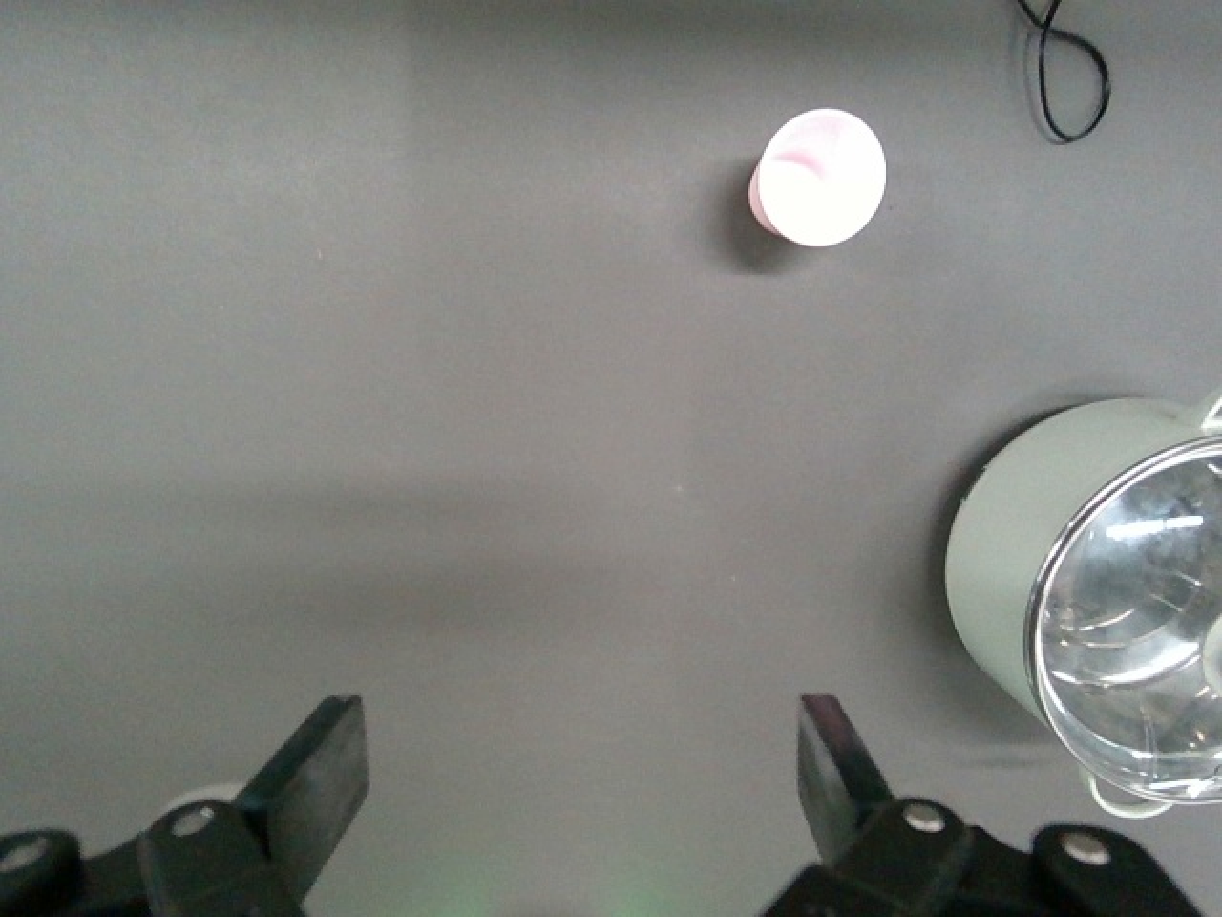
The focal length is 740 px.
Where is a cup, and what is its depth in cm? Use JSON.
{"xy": [821, 172], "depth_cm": 48.6}
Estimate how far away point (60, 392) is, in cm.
53.5
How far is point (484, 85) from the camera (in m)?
0.50
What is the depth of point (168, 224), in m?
0.51
